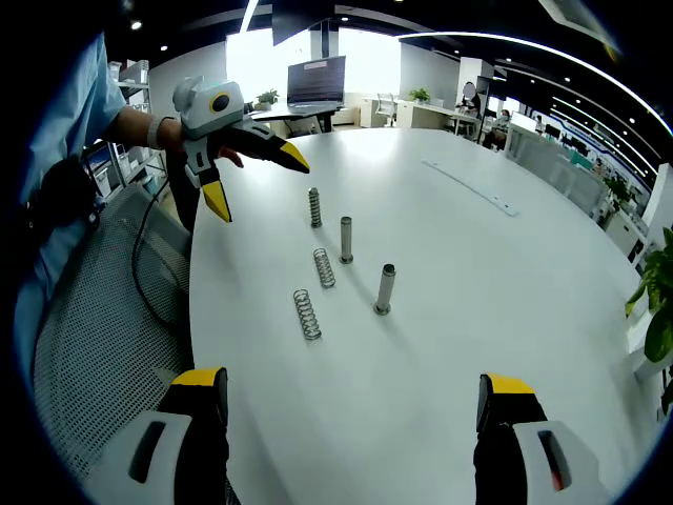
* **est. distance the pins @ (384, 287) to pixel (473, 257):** 0.171 m
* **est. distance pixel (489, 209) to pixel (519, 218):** 0.084 m
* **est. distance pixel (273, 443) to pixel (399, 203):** 0.379 m
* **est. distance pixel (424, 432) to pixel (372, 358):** 0.083 m
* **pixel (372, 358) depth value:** 0.187 m
